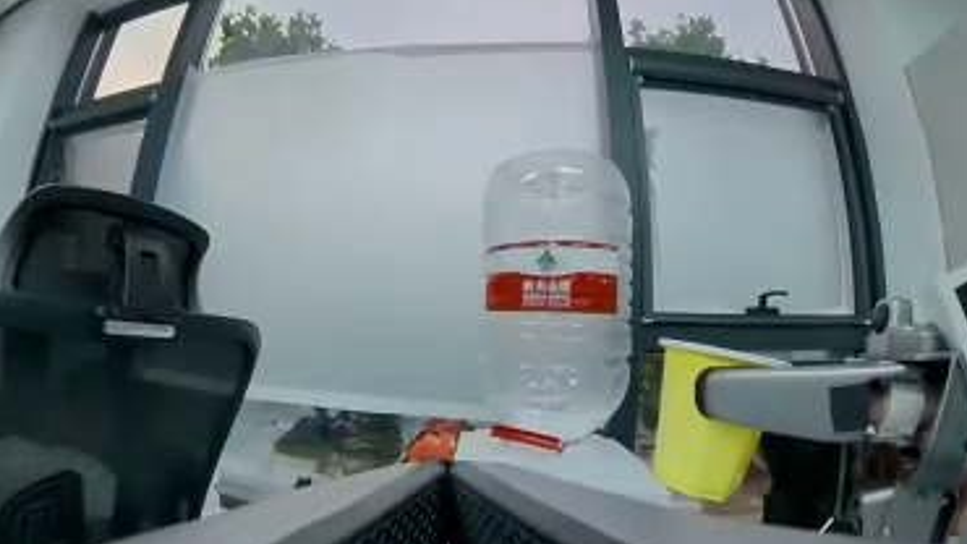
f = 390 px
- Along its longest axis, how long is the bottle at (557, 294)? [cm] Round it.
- 41 cm
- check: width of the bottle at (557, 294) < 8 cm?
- No
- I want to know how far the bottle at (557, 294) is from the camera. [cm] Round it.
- 51 cm
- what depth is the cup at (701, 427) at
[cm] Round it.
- 18 cm
